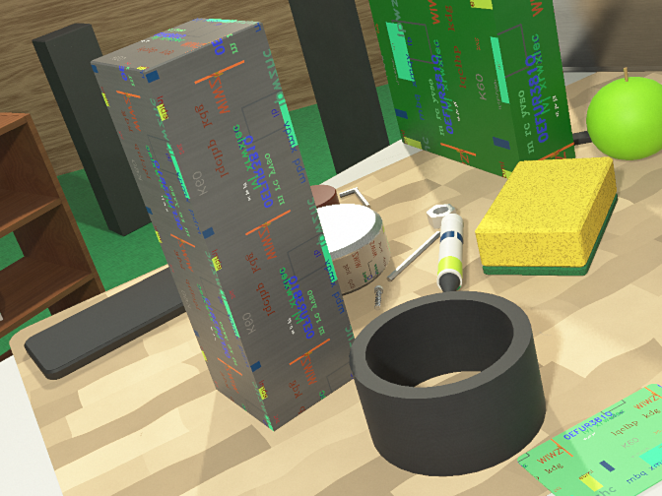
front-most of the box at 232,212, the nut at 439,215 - the box
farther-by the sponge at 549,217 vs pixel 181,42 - 12.6 cm
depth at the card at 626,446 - 42.8 cm
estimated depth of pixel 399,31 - 76.7 cm
